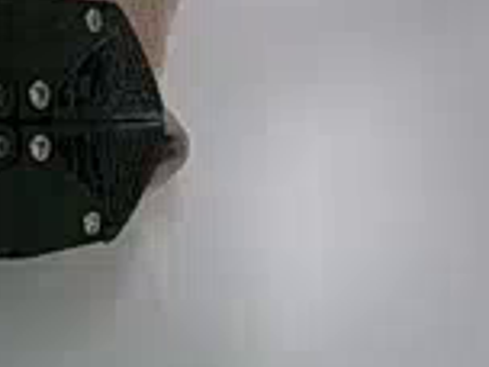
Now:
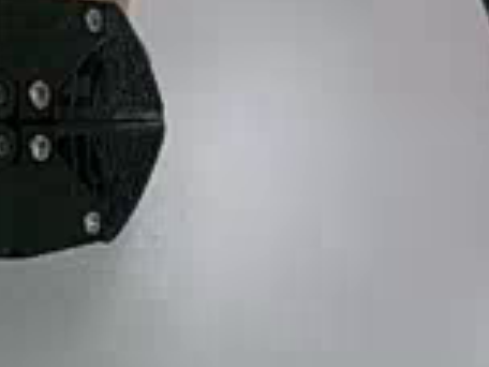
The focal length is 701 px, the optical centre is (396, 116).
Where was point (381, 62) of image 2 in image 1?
[466, 123]
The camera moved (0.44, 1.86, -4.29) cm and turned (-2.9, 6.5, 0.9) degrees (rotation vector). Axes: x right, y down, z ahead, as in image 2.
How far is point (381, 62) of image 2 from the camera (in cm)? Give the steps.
Same point in image 1: (466, 123)
Lens distortion: small
With the camera's turn undone = (466, 123) rotated by (2.9, -6.5, -0.9) degrees = (386, 87)
Shift in y = 87 − 62 = 25 px
Pixels from centre = 87 − 116 = -29 px
Depth = (focal length × move down − pixels from centre × move ahead) / shift = (701 × 1.86 − (-29) × (-4.29)) / 25 = (1303.86 − 124.41) / 25 = 1179.45 / 25 = 47.2 cm
